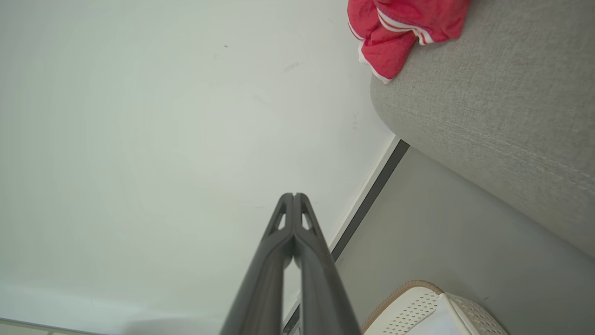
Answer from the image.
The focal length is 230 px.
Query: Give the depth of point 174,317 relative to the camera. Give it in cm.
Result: 92.4 cm.
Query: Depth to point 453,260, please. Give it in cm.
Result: 50.1 cm.
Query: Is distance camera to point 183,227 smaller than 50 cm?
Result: No.
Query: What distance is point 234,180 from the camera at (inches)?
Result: 27.2 in.
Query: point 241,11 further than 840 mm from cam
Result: No.
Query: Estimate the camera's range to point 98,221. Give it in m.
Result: 0.702 m.
